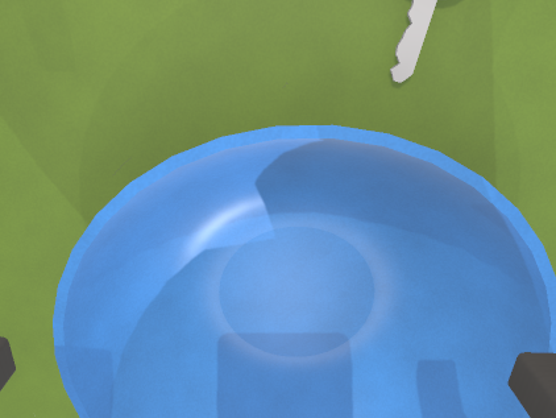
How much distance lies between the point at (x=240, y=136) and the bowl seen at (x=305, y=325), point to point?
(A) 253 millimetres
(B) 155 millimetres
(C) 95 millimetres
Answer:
C
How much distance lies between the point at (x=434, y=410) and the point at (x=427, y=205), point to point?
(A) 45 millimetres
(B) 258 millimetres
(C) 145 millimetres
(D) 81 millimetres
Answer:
D
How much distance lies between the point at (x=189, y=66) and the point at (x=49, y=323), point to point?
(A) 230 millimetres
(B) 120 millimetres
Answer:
B
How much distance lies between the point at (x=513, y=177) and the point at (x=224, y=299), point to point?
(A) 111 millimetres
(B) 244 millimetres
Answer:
A
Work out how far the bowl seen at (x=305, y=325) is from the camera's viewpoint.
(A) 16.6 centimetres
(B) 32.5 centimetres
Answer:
A
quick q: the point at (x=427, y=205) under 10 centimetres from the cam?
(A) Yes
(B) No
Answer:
B
